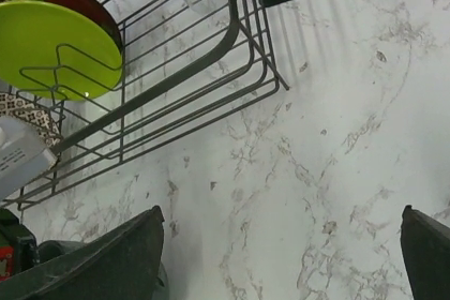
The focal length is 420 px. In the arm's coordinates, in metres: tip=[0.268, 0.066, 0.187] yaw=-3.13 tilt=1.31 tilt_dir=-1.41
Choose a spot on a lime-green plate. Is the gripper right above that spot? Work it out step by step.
Lime-green plate: pixel (42, 47)
Spot straight below the gripper: (403, 277)
Offset right in the picture ≈ -0.340 m
Offset up in the picture ≈ 0.256 m
Picture right, in the arm's axes = (cos(yaw), sin(yaw)) = (cos(-3.13), sin(-3.13)) = (-1.000, -0.012)
Picture up, in the arm's axes = (-sin(yaw), cos(yaw)) = (0.012, -1.000)
Move = offset right · picture right + offset up · picture up = -0.340 · (-1.000, -0.012) + 0.256 · (0.012, -1.000) = (0.343, -0.252) m
Target = tip + move = (0.268, 0.066) + (0.343, -0.252) = (0.611, -0.186) m
Length of the move = √(0.343² + (-0.252)²) = 0.426 m
Lined up (within 0.02 m)? 0.426 ≥ 0.02, so no
